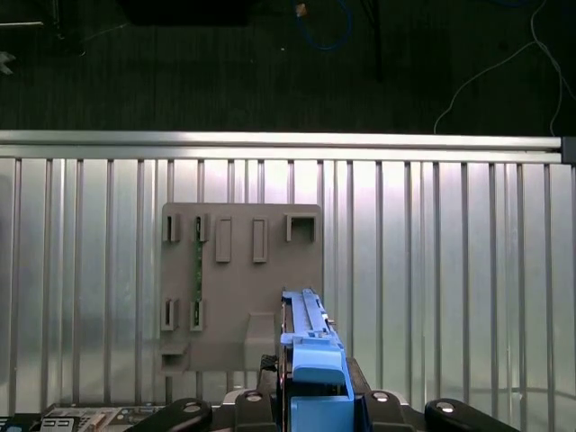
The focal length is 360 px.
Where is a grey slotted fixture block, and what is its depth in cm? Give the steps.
Pixel: (261, 249)
Endpoints: (240, 369), (242, 204)
Apparent size = √((242 − 240)² + (369 − 204)²) = 165 px
Physical size ≈ 21.2 cm
Distance from the camera = focal length × physical size / apparent size = 360 × 21.2 / 165 = 46.3 cm
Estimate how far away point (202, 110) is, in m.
1.27
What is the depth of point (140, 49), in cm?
127.0
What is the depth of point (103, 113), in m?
1.26
